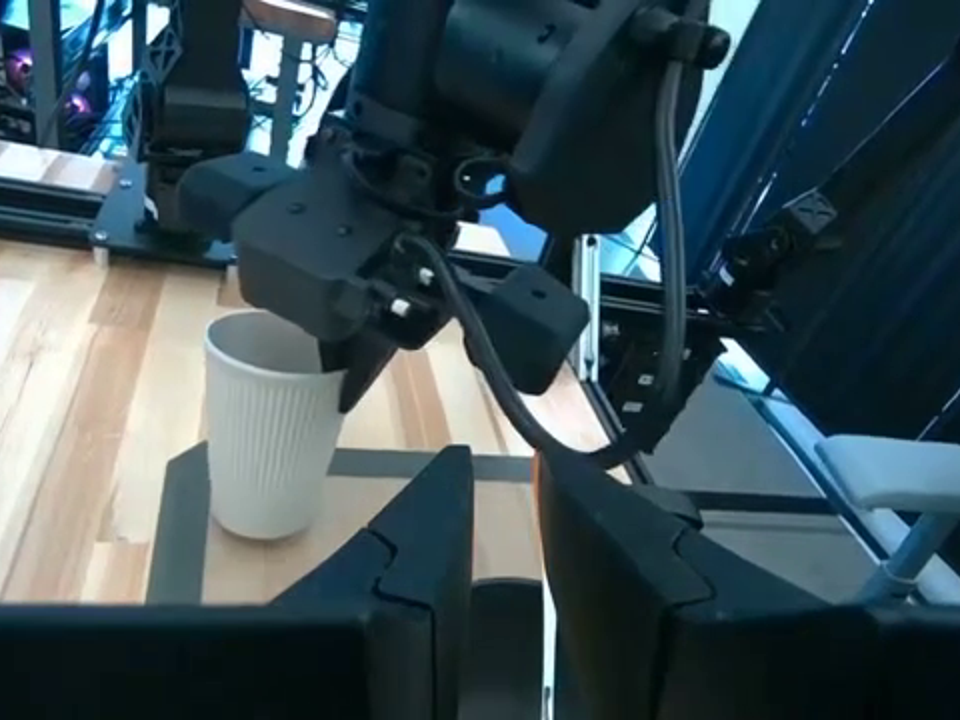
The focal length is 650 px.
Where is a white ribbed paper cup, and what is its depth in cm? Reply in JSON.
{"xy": [267, 433], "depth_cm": 32.1}
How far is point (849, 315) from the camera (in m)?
2.172
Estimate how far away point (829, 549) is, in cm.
184.1
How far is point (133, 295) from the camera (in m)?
0.524
